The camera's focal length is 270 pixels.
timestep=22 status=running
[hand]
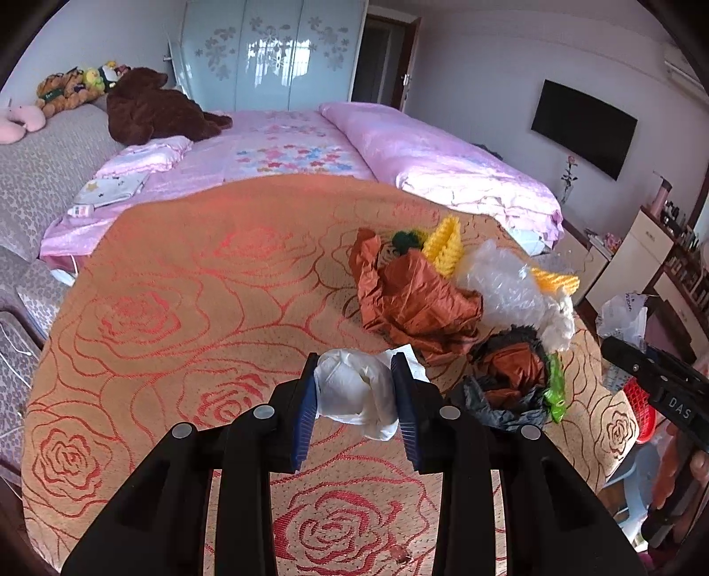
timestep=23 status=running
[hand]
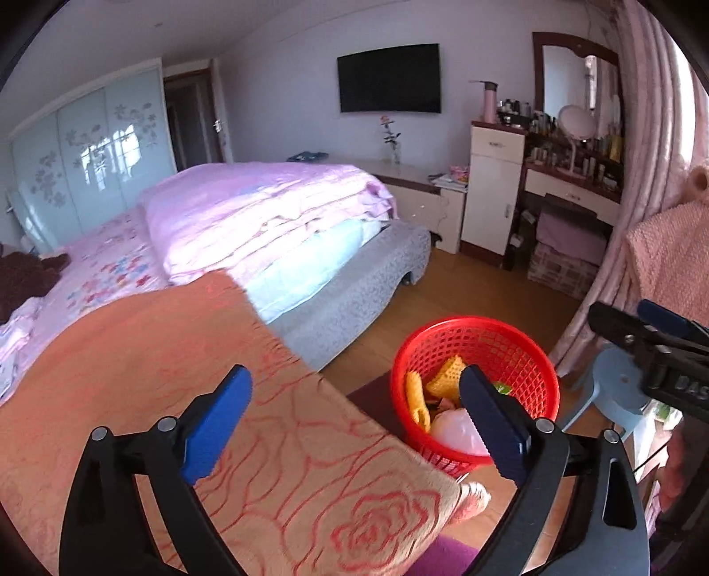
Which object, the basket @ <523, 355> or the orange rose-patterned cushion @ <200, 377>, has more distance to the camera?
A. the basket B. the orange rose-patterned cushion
A
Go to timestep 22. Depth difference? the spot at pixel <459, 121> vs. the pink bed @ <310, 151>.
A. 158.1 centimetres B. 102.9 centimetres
A
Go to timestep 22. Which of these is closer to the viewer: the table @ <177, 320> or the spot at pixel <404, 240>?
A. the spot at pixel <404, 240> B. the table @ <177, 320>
B
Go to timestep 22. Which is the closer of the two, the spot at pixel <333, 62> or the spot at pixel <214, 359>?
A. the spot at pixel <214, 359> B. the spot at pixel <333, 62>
A
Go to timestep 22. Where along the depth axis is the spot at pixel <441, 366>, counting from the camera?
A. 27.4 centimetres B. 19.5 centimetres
B
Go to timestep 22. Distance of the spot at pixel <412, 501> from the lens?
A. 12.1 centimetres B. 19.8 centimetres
A
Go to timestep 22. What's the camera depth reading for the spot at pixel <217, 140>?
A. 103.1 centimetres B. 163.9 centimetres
A
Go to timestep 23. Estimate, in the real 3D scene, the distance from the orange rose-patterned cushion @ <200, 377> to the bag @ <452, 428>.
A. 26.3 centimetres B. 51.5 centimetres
A
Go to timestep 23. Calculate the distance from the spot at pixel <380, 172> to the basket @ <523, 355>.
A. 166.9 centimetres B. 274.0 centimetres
A
